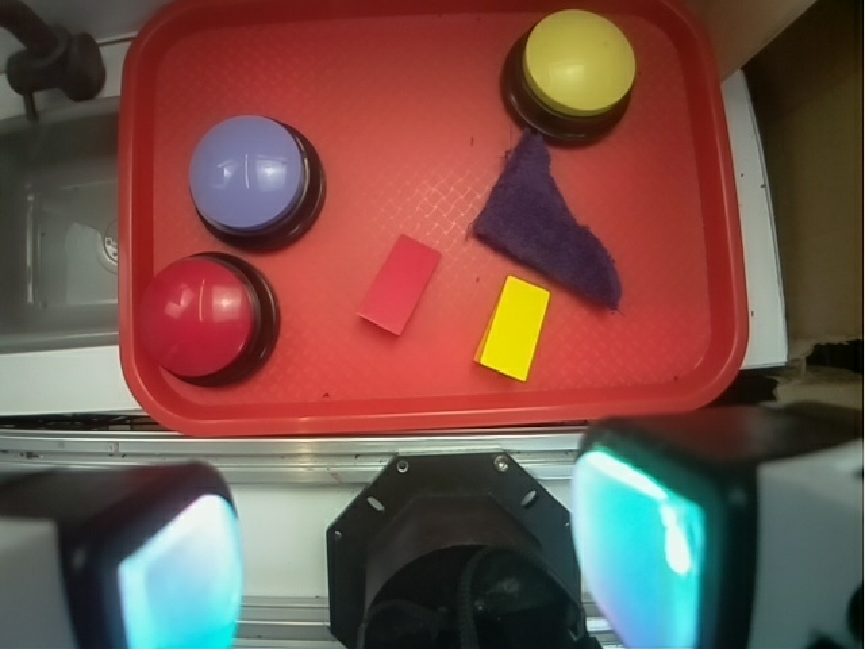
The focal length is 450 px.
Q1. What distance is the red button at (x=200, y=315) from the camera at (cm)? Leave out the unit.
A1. 25.8

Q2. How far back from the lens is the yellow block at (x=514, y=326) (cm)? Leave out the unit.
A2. 28.1

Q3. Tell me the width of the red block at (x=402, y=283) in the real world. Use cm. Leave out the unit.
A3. 3.0

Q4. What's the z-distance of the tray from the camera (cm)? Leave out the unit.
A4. 29.4

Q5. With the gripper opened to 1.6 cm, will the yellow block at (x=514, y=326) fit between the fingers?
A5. no

